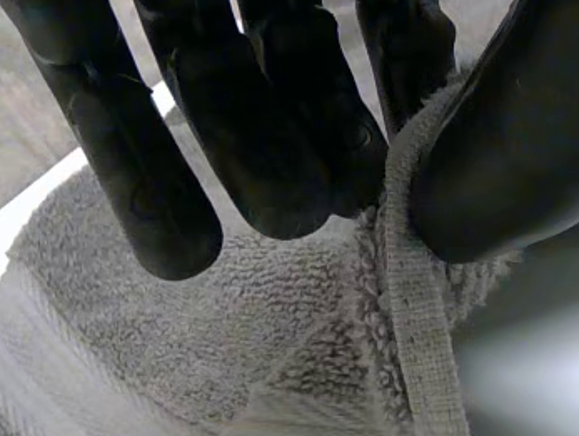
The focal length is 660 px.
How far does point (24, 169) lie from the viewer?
0.658m

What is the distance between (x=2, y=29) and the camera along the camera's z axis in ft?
2.111

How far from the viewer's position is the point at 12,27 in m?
0.648

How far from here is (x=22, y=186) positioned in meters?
0.657

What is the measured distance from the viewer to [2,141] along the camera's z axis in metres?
0.646
